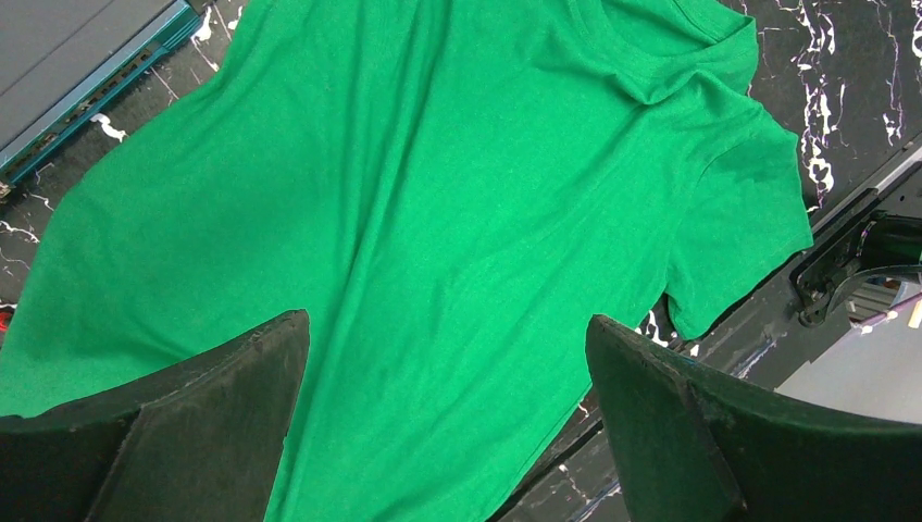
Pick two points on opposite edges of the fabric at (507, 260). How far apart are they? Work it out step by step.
Actual size ~ 59.0 cm
Opposite edges: (36, 260), (784, 260)
Size in pixels = 784 - 36 = 748 px
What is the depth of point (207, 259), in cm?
29.4
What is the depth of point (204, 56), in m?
0.274
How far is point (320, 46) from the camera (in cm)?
28.6
